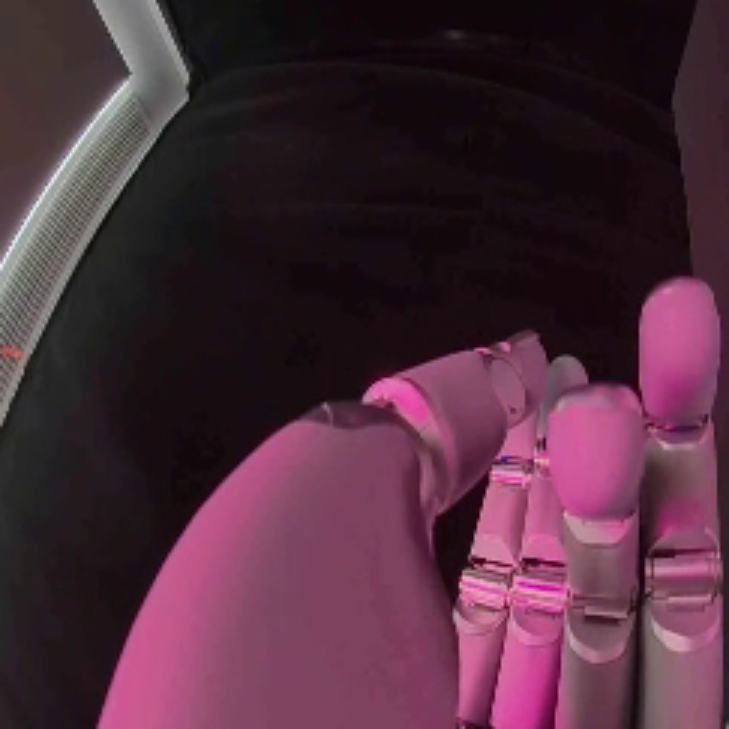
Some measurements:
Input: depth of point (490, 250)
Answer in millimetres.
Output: 726 mm
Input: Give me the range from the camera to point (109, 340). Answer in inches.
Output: 34.6 in
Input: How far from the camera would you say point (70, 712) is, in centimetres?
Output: 51.7 cm
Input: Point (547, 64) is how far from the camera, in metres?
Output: 0.905 m
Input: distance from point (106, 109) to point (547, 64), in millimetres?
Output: 1327 mm
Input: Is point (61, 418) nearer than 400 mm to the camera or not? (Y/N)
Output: N
